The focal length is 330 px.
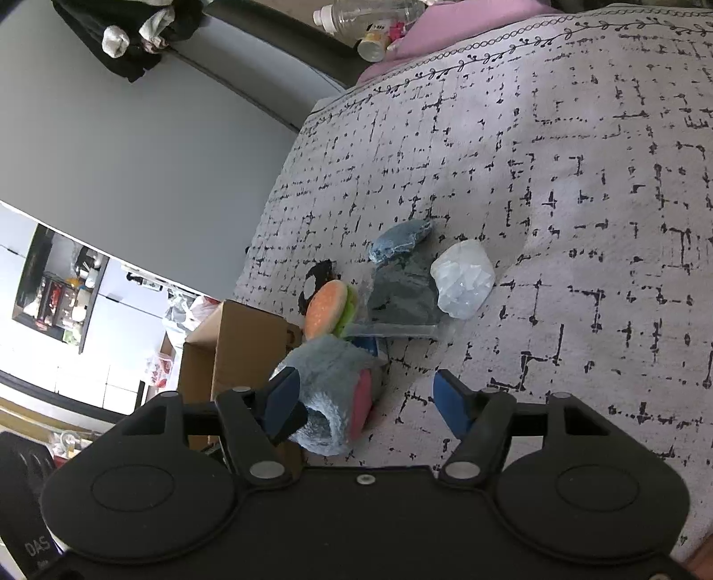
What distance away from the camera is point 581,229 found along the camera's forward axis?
17.5 centimetres

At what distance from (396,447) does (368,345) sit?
81 mm

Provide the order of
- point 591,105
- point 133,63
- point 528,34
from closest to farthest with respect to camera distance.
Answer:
1. point 591,105
2. point 528,34
3. point 133,63

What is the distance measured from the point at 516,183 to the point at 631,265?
4.38 inches

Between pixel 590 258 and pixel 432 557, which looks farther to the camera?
pixel 590 258

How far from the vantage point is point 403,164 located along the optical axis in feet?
1.100

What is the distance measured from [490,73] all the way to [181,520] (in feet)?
1.313

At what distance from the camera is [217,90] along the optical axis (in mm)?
1216

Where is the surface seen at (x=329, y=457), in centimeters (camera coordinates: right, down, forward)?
(-3.3, 14.6, 27.1)

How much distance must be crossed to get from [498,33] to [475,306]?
33.9cm

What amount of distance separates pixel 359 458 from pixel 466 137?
0.300 metres

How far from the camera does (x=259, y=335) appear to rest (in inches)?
12.60

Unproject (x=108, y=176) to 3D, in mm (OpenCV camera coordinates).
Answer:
(-1026, -467, 973)

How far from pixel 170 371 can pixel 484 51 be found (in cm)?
257.7

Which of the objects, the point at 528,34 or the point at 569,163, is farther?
the point at 528,34

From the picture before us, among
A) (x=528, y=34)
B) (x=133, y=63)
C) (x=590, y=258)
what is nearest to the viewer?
(x=590, y=258)

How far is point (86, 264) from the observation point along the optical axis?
1848 millimetres

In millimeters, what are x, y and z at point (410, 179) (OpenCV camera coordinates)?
(46, -116, 325)

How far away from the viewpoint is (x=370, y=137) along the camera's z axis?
1.285 ft

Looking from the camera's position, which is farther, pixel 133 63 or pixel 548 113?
pixel 133 63

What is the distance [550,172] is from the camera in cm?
20.4

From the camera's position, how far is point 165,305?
7.335ft

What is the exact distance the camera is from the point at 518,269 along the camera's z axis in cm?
20.1
